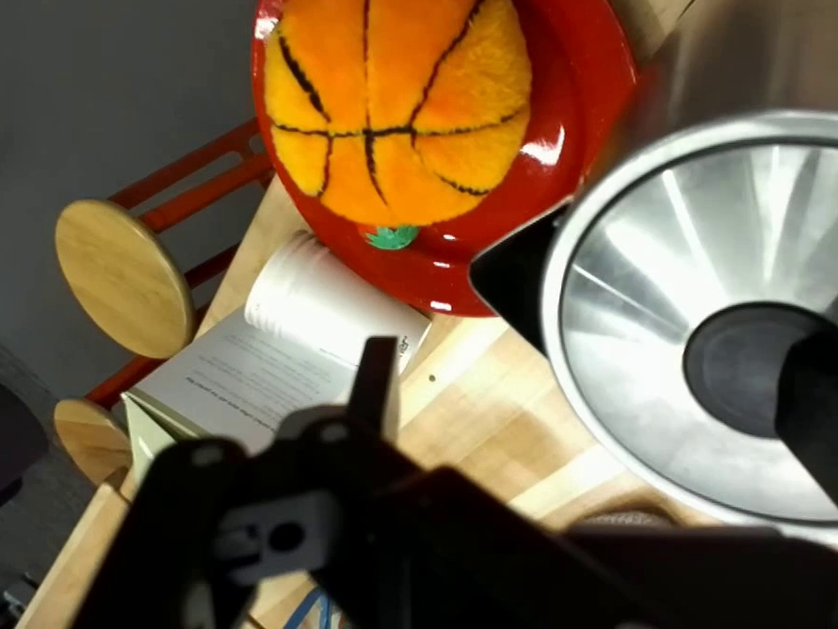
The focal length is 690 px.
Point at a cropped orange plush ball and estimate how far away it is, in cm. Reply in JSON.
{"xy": [398, 60], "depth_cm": 31.5}
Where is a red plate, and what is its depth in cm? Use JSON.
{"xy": [582, 65], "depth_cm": 35.6}
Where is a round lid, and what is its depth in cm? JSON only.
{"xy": [770, 244], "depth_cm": 15.6}
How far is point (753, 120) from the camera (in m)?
0.148
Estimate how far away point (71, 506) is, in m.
3.780
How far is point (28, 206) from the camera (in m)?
2.623
